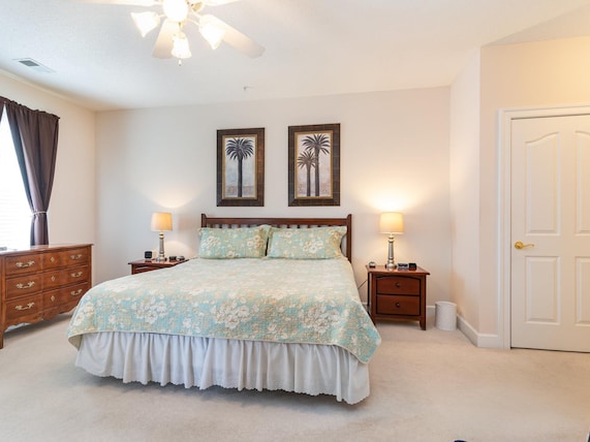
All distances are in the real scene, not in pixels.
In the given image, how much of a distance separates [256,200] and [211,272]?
5.62 ft

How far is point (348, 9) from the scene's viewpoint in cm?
244

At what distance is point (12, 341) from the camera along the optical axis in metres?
2.93

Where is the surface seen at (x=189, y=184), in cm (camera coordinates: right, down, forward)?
(-150, -52, 447)

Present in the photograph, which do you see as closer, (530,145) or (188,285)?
(188,285)

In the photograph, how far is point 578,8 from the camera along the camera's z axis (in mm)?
2493

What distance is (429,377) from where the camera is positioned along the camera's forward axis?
2.38 meters

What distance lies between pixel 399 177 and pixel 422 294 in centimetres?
145

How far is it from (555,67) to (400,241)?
2.19 meters

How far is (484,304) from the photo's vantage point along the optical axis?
302 centimetres

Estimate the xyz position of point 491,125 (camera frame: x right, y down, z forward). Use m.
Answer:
(1.80, -0.88, 3.00)

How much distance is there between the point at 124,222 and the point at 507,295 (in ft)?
15.7

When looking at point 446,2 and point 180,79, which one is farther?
point 180,79

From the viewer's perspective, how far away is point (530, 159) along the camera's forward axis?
2923 millimetres

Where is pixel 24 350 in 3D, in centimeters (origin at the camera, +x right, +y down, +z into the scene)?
(-239, 114, 272)

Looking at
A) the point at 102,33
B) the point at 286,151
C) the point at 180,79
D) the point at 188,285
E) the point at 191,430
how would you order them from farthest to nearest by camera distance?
1. the point at 286,151
2. the point at 180,79
3. the point at 102,33
4. the point at 188,285
5. the point at 191,430

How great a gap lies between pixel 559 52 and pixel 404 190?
6.07ft

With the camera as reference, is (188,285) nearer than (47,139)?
Yes

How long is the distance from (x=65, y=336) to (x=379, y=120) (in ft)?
14.0

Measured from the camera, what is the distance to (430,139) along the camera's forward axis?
3962 millimetres

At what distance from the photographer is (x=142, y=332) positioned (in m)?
2.08

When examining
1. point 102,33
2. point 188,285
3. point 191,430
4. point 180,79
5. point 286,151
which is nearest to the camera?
point 191,430

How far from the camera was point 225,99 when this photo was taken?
14.1 feet
